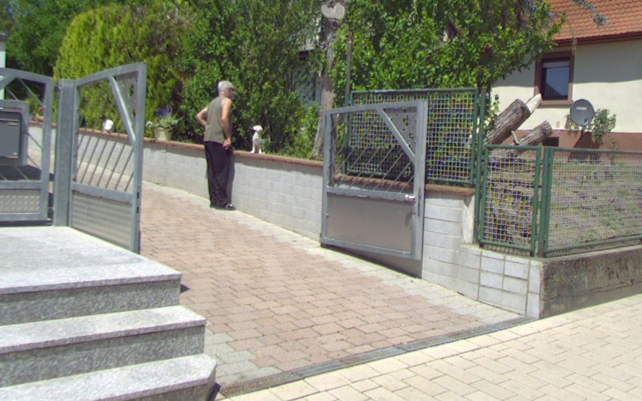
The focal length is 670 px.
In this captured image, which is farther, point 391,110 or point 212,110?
point 212,110

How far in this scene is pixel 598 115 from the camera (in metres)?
20.7

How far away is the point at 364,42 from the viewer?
758 centimetres

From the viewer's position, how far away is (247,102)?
370 inches

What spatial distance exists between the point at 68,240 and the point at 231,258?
72.8 inches

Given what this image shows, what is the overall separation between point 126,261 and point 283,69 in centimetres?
488

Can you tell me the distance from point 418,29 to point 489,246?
7.73 ft

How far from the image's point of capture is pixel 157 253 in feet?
20.2

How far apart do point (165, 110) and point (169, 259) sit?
4985 mm

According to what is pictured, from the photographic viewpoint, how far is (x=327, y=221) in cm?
717

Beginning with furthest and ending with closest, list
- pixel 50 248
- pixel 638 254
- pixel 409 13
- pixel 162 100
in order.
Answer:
1. pixel 162 100
2. pixel 409 13
3. pixel 638 254
4. pixel 50 248

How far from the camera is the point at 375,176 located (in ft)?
22.6

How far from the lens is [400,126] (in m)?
6.42

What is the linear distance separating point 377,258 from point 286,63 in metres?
3.85

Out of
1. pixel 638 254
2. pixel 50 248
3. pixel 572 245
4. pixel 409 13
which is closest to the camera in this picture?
pixel 50 248

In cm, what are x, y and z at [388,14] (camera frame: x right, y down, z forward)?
(73, -195, 719)

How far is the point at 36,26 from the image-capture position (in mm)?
31744

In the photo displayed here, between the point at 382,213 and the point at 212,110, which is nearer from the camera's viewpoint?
the point at 382,213

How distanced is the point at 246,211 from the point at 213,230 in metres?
1.22

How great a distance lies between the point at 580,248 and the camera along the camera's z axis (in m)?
6.10

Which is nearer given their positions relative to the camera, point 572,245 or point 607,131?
point 572,245

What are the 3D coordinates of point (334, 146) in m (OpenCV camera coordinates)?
(0.14, -0.57, 7.21)

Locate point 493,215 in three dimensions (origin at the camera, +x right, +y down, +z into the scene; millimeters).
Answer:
(1539, 125, 6007)
